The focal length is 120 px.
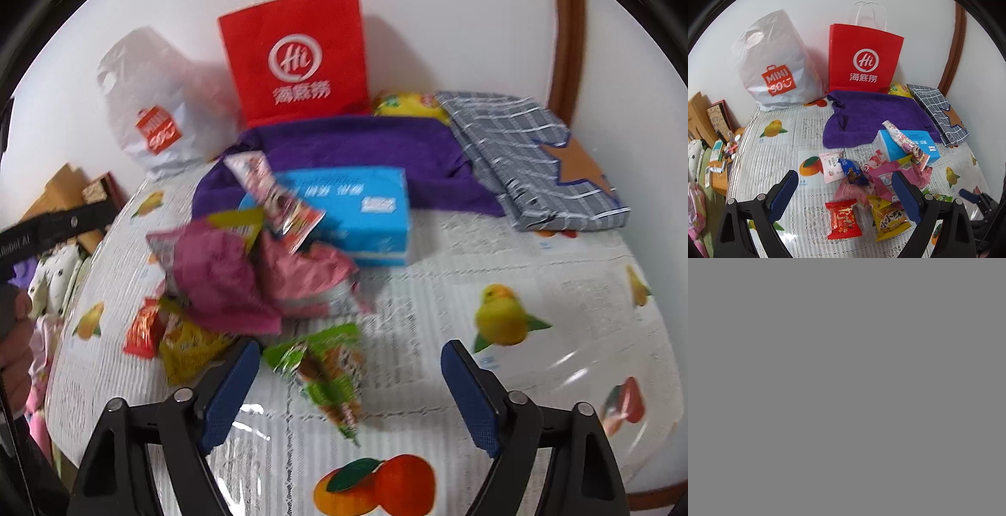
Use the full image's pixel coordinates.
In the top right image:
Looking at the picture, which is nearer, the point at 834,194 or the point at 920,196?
the point at 920,196

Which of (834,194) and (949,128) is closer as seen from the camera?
(834,194)

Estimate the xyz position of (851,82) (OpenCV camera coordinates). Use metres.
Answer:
(0.023, -0.191, 0.393)

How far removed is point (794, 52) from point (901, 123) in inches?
15.12

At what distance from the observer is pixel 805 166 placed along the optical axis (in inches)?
9.75

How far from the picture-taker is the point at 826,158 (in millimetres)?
251

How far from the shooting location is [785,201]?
0.077 metres

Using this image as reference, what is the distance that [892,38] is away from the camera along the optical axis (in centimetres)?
26.4

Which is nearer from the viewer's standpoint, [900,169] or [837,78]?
[900,169]

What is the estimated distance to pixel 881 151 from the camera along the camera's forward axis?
24.7 centimetres

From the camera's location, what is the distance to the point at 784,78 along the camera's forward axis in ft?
0.946

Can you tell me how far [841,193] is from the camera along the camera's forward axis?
200mm

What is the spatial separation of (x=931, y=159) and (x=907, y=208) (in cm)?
22.7

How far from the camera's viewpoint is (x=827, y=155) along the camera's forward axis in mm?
263

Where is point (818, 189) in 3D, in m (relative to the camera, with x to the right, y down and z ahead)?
(-0.052, 0.100, 0.219)

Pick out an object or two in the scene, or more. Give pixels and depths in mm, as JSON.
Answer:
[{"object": "red packet", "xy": [843, 220], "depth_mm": 162}]

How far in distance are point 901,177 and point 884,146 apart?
0.489 ft

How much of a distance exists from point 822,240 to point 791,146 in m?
0.220
